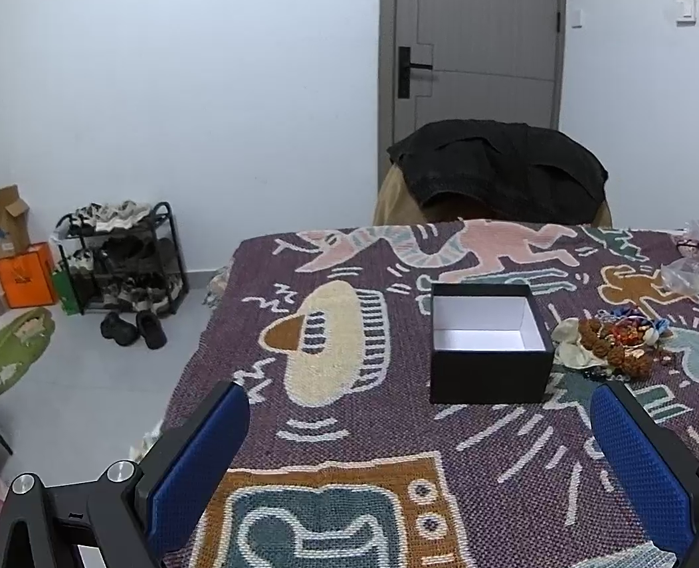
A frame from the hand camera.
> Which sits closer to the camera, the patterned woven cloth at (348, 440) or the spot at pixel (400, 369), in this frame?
patterned woven cloth at (348, 440)
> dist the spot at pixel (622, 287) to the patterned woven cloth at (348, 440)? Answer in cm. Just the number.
43.2
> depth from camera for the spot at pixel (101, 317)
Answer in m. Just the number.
1.879
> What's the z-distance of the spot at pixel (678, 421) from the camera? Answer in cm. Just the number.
25.8
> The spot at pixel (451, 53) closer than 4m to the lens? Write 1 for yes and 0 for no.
1
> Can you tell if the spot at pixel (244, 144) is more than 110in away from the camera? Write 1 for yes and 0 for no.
0
